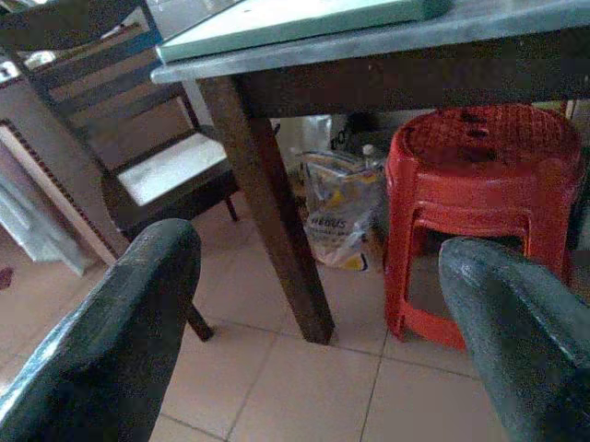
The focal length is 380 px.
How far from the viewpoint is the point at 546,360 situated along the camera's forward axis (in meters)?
0.06

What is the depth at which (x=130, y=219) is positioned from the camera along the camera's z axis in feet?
2.62

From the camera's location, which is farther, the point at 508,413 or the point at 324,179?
the point at 324,179

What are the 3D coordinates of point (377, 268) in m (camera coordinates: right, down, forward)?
(0.219, 0.135, 1.040)

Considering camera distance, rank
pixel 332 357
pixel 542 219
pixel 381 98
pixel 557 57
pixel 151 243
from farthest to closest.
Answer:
pixel 332 357, pixel 542 219, pixel 381 98, pixel 557 57, pixel 151 243

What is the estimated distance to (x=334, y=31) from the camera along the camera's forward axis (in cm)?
38.0

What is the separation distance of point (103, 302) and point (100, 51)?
111.9 cm

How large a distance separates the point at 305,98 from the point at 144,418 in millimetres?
441

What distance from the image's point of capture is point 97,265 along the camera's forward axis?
1414 mm

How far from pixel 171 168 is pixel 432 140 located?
0.62 m

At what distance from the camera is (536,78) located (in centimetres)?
34.8

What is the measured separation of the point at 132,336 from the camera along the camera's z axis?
0.06 meters

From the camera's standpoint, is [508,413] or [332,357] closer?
[508,413]

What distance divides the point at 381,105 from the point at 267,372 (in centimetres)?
71.3

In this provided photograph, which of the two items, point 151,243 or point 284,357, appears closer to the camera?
point 151,243

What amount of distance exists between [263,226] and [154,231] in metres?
0.59

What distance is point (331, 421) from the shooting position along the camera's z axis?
0.79 metres

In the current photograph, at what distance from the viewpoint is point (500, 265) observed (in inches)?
3.10

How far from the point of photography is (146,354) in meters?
0.07

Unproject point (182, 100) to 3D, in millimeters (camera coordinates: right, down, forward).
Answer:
(-341, -352, 1098)

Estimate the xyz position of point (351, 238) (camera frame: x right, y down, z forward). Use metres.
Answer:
(0.142, 0.051, 1.005)

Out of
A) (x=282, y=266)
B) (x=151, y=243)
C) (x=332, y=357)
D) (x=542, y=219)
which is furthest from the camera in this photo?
(x=332, y=357)

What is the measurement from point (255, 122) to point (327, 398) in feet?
2.06
